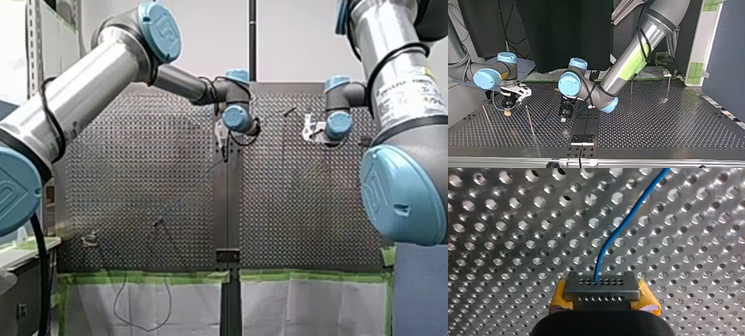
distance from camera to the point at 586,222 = 17.2 cm.
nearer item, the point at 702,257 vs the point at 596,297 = The point at 596,297.
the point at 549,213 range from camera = 17.0 cm.
